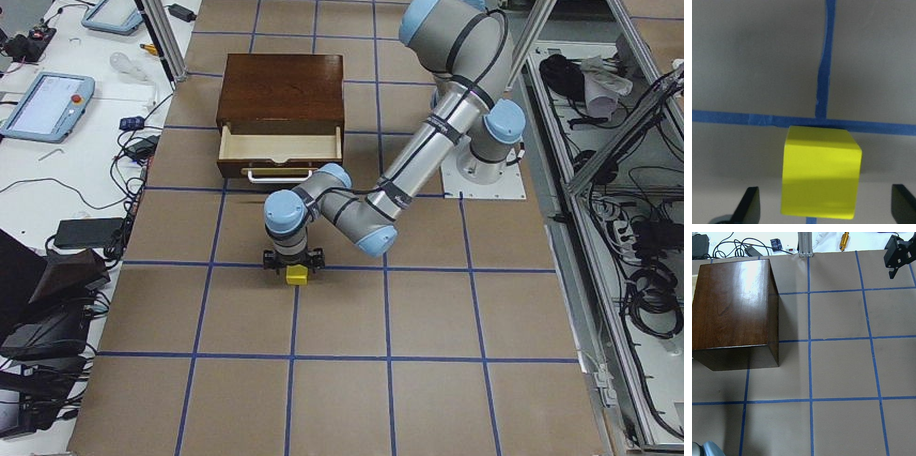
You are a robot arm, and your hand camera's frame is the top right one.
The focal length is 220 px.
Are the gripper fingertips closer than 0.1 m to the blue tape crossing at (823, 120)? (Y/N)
Y.
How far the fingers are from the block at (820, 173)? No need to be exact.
1 in.
